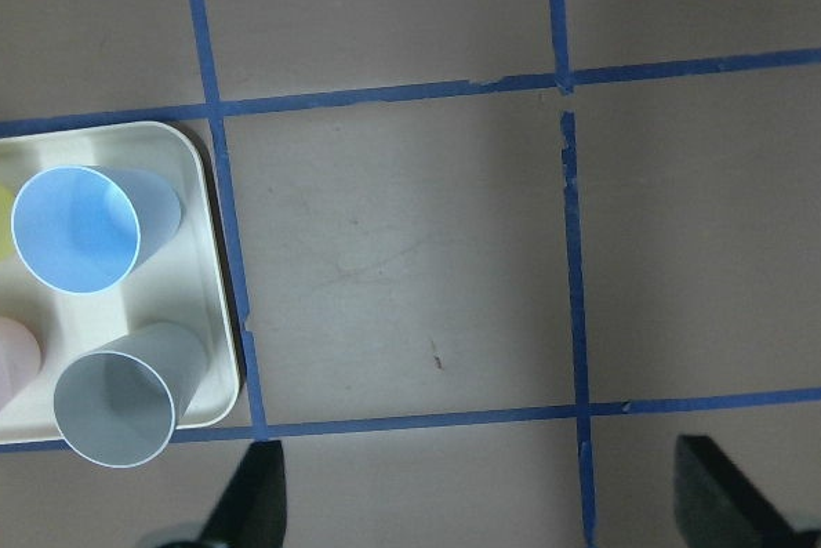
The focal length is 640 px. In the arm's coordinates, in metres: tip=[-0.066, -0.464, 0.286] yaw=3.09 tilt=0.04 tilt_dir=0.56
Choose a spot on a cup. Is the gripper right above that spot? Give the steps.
Cup: pixel (86, 222)
Going straight down, the gripper lands at: (458, 248)
Offset right in the image: about -0.250 m
Offset up in the image: about 0.025 m
Image right, in the arm's axes = (cos(yaw), sin(yaw)) = (cos(3.09), sin(3.09)) = (-0.999, 0.052)
Image up, in the arm's axes = (-sin(yaw), cos(yaw)) = (-0.052, -0.999)
Move = offset right * image right + offset up * image up = -0.250 * (-0.999, 0.052) + 0.025 * (-0.052, -0.999) = (0.248, -0.038) m
Target = tip + move = (-0.066, -0.464) + (0.248, -0.038) = (0.182, -0.502) m
Length of the move = sqrt(0.248^2 + (-0.038)^2) = 0.251 m
Lined up (within 0.02 m)? 0.251 >= 0.02, so no
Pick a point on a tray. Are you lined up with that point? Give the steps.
Tray: pixel (175, 287)
Going straight down, the gripper lands at: (458, 248)
Offset right in the image: about -0.203 m
Offset up in the image: about -0.026 m
Image right, in the arm's axes = (cos(yaw), sin(yaw)) = (cos(3.09), sin(3.09)) = (-0.999, 0.052)
Image up, in the arm's axes = (-sin(yaw), cos(yaw)) = (-0.052, -0.999)
Move = offset right * image right + offset up * image up = -0.203 * (-0.999, 0.052) + (-0.026) * (-0.052, -0.999) = (0.204, 0.015) m
Target = tip + move = (-0.066, -0.464) + (0.204, 0.015) = (0.138, -0.449) m
Length of the move = sqrt(0.204^2 + 0.015^2) = 0.205 m
Lined up (within 0.02 m)? 0.205 >= 0.02, so no
